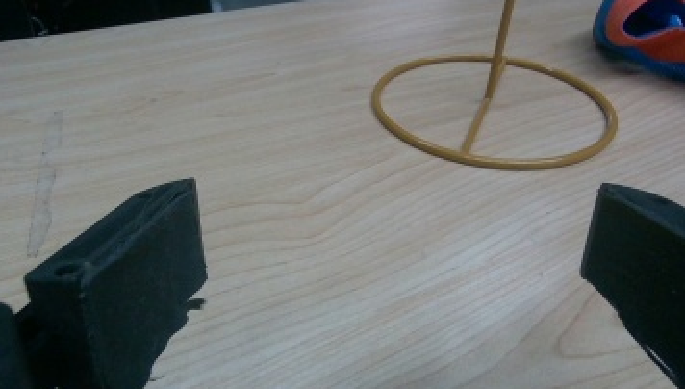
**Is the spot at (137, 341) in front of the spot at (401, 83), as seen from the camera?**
Yes

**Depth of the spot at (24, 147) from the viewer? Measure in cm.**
Around 25.6 centimetres.

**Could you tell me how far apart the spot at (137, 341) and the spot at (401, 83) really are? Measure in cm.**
It's about 27.6 centimetres.

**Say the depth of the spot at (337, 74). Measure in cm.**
Somewhere near 32.7 centimetres.

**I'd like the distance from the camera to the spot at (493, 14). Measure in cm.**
Close to 44.4 centimetres.

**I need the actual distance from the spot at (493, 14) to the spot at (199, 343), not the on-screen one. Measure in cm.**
Around 44.2 centimetres.

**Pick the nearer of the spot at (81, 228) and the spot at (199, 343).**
The spot at (199, 343), by the look of it.

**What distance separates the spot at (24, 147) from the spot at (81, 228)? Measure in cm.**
It comes to 10.2 centimetres.

